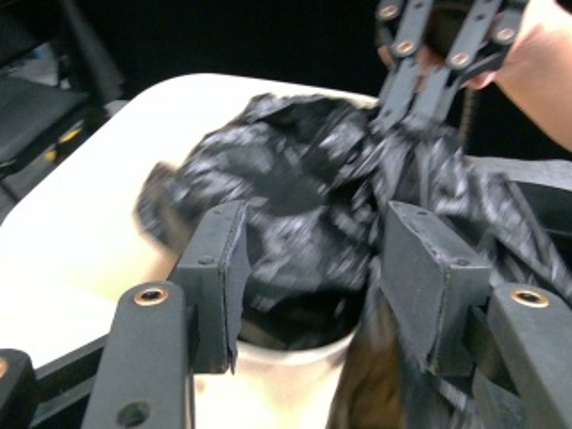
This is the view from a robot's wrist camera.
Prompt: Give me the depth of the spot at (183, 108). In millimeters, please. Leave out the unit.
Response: 258

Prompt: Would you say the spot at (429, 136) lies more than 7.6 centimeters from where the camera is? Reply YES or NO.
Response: YES

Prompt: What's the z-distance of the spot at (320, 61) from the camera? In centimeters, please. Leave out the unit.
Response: 129.2

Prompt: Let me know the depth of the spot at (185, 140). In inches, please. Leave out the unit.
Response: 10.4

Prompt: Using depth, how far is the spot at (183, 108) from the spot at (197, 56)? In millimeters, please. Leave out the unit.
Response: 1328

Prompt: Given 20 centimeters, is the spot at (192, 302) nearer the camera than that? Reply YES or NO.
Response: YES

